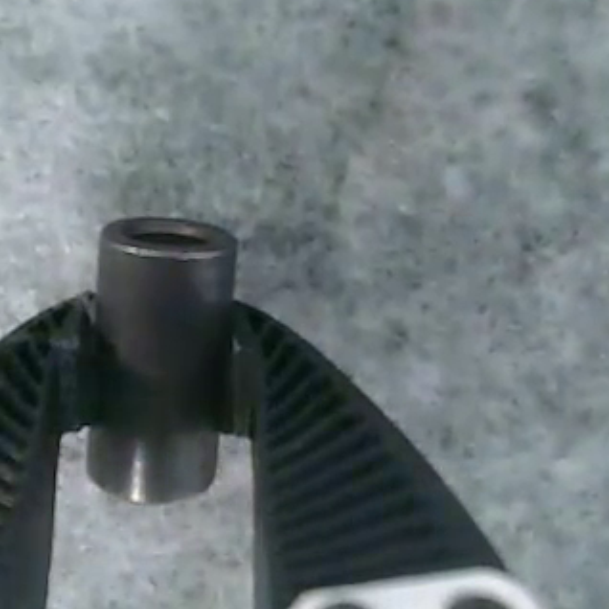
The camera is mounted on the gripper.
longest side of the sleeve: 3.8 cm
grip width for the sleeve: 1.8 cm
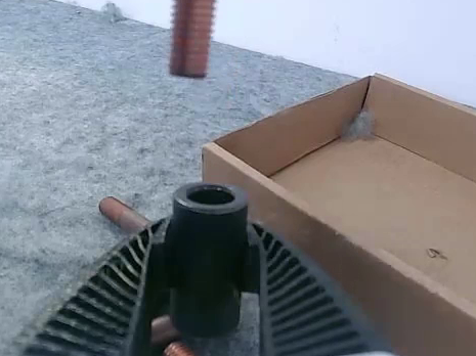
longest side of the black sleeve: 4.1 cm
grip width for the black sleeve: 2.2 cm
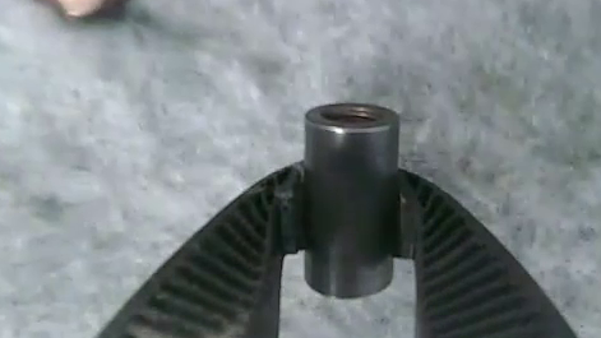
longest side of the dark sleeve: 3.8 cm
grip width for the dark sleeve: 1.9 cm
